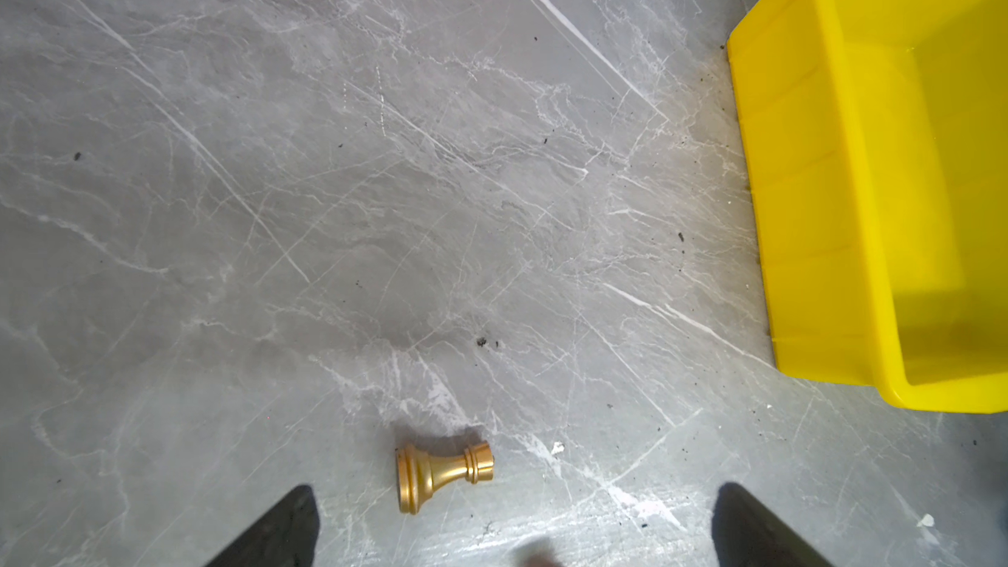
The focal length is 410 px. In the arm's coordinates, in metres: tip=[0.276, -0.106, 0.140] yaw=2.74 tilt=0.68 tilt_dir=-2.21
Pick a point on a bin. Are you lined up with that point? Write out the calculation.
Bin: at (932, 177)
Going straight down, the gripper lands at: (473, 427)
Error right in the image: about 0.333 m
Error up in the image: about 0.154 m
Image right, in the arm's axes = (cos(yaw), sin(yaw)) = (cos(2.74), sin(2.74)) = (-0.920, 0.391)
Image up, in the arm's axes = (-sin(yaw), cos(yaw)) = (-0.391, -0.920)
Move = error right * image right + error up * image up = 0.333 * (-0.920, 0.391) + 0.154 * (-0.391, -0.920) = (-0.367, -0.011) m
Target = tip + move = (0.276, -0.106) + (-0.367, -0.011) = (-0.091, -0.117) m
Distance to move = sqrt((-0.367)^2 + (-0.011)^2) = 0.367 m
Lined up (within 0.02 m)? 0.367 >= 0.02, so no
